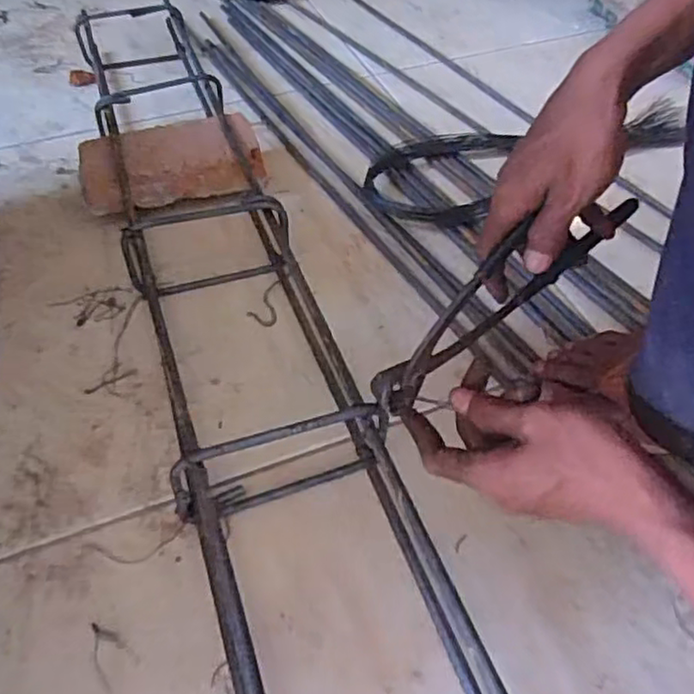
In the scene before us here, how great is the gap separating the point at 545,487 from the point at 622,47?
239 mm

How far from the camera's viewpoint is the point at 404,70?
33.17 inches

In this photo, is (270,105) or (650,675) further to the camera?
(270,105)

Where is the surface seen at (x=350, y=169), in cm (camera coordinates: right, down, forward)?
(0.4, -19.6, 69.2)

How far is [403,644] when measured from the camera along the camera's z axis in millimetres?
440

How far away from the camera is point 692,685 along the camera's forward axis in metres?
0.434

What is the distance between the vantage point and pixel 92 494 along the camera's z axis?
489 millimetres

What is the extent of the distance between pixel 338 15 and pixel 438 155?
0.379 metres

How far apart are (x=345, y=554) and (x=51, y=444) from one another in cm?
22.9

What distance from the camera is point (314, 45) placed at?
2.850 feet

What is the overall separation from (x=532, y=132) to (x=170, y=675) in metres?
0.379

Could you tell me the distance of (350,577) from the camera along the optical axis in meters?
0.459

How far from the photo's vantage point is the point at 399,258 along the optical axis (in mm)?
622

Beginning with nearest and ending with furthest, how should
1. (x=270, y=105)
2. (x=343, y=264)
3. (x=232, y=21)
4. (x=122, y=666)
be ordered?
(x=122, y=666) → (x=343, y=264) → (x=270, y=105) → (x=232, y=21)

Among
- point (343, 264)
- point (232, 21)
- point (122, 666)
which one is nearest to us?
point (122, 666)

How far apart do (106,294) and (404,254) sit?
0.276 m

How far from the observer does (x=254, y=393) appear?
53.8cm

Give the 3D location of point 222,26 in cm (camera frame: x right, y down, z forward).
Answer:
(-18.0, -46.6, 88.0)

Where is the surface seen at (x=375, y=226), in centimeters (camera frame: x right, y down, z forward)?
(2.8, -12.5, 64.9)

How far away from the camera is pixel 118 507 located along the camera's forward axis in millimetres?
485

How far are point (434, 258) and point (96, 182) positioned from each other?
1.076 feet

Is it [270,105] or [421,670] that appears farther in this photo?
[270,105]
